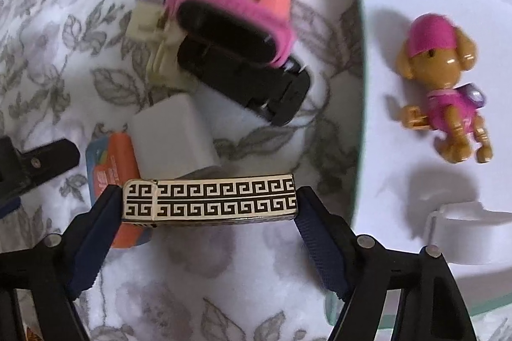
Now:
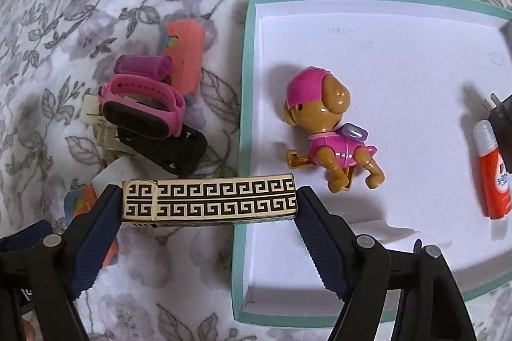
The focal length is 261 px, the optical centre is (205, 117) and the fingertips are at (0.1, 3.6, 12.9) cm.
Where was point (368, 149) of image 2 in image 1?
[479, 119]
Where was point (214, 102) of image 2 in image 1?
[308, 37]
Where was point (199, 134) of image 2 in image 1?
[301, 69]
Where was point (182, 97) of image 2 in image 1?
[282, 18]
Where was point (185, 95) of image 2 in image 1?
[282, 19]
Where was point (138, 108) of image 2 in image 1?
[238, 14]
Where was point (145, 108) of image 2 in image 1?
[248, 15]
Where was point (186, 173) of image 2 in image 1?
[282, 120]
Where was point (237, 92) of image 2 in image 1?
[336, 29]
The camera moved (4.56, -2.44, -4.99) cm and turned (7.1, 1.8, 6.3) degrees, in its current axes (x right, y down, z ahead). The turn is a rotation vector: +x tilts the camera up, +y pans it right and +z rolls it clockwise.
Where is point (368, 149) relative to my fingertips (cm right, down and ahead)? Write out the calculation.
In image 1: (479, 119)
Lens distortion: too large to triangulate
Depth ≈ 13.2 cm
Right of the camera ≈ 9.7 cm
Down from the camera ≈ 1.9 cm
Offset = (right, down, depth) - fingertips = (9.7, 1.9, 13.2) - (0.1, 3.6, 12.9) = (9.6, -1.7, 0.3) cm
Between the fingers? no
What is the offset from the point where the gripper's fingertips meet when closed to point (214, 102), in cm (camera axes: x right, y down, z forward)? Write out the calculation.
In image 1: (308, 37)
Lens distortion: too large to triangulate
Depth ≈ 19.8 cm
Right of the camera = (x - centre x) * depth / focal length = (214 - 205) * 19.8 / 261 = 0.7 cm
Down from the camera = (y - centre y) * depth / focal length = (102 - 117) * 19.8 / 261 = -1.1 cm
Offset = (right, down, depth) - fingertips = (0.7, -1.1, 19.8) - (0.1, 3.6, 12.9) = (0.6, -4.7, 6.9) cm
Between the fingers? no
